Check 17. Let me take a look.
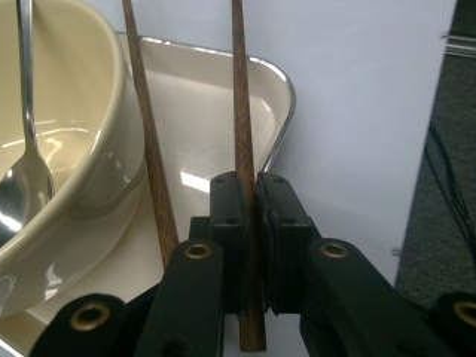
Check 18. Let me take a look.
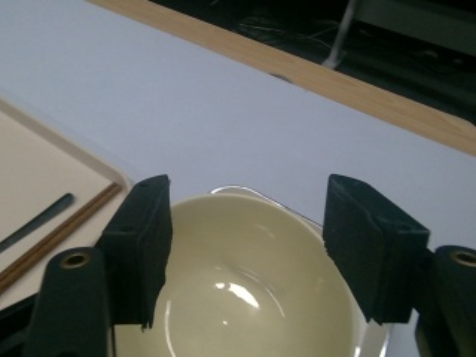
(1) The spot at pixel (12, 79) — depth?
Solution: 0.345 m, roughly.
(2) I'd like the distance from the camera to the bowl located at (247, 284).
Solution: About 0.216 m from the camera.
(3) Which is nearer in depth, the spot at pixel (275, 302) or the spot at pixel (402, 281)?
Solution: Going with the spot at pixel (402, 281).
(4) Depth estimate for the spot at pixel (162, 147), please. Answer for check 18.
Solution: 0.305 m, roughly.
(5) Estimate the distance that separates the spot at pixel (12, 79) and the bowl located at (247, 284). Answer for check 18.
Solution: approx 0.341 m
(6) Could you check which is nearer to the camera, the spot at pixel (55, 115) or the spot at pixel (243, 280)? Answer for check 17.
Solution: Should be the spot at pixel (243, 280).
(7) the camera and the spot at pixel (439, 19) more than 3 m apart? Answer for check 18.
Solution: no
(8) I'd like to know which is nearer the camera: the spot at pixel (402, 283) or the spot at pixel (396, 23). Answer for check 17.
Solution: The spot at pixel (396, 23) is nearer.
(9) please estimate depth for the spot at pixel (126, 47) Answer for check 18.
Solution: 0.410 m.
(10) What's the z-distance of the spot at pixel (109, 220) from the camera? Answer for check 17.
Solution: Somewhere near 0.100 m.
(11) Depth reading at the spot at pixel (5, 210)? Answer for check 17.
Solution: 0.119 m or so.
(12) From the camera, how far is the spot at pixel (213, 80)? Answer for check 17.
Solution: It's about 0.173 m away.
